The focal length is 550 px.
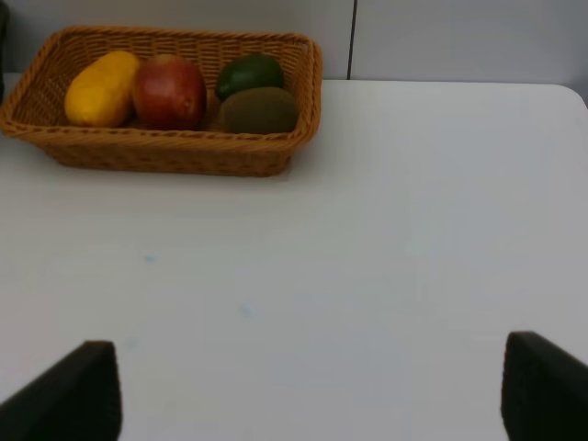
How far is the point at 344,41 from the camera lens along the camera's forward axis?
0.65m

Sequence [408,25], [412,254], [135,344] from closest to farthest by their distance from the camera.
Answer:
[135,344], [412,254], [408,25]

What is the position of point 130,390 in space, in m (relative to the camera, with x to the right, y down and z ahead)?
(-0.115, 0.117, 0.395)

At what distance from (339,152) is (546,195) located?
205 mm

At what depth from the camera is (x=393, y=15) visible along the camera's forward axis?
0.62 metres

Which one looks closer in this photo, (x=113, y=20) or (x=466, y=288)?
(x=466, y=288)

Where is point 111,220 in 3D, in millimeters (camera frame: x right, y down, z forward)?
(-166, -4, 512)

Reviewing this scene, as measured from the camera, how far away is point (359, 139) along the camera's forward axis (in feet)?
1.96

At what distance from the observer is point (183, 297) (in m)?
0.45

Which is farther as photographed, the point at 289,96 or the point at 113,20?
the point at 113,20

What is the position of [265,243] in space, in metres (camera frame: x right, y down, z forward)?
(-0.023, 0.017, 0.492)

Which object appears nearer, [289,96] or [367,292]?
[367,292]

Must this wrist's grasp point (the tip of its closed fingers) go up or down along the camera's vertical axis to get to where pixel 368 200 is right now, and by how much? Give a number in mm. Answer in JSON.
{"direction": "up", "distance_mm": 53}

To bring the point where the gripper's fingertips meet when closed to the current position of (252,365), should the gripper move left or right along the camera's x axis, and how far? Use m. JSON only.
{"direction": "left", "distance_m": 0.034}

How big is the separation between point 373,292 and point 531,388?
0.34 m

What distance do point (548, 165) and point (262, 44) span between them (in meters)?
0.33

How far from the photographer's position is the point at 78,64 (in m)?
0.63

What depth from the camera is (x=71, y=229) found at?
50.3 cm

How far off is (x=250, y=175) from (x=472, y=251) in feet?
0.73

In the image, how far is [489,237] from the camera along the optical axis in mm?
498

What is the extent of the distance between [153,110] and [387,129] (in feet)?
0.82

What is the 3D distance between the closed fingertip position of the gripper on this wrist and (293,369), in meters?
0.30

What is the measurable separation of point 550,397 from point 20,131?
1.620ft

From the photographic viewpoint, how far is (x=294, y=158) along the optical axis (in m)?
0.57

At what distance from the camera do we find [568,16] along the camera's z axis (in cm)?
61.6

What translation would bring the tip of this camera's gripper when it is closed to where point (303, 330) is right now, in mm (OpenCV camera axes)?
(4, 52, 310)

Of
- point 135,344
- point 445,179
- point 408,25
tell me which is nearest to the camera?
point 135,344
